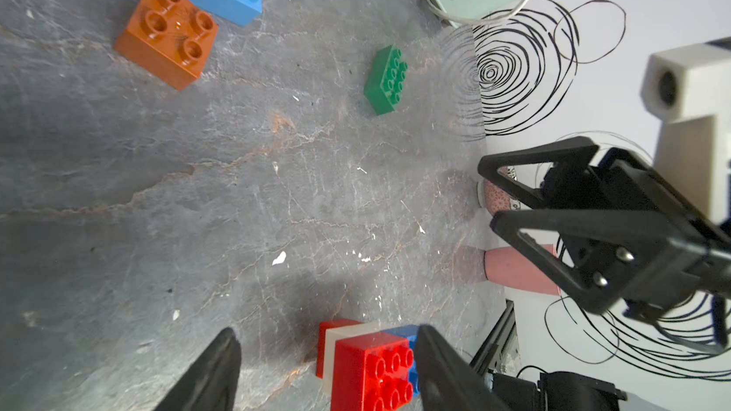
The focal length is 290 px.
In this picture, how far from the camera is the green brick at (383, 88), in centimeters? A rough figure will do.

It's about 28cm away.

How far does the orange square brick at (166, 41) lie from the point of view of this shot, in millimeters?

128mm, roughly.

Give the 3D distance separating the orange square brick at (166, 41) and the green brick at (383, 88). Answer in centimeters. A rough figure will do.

About 20cm, straight-line.

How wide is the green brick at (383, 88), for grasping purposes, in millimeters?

About 35mm.

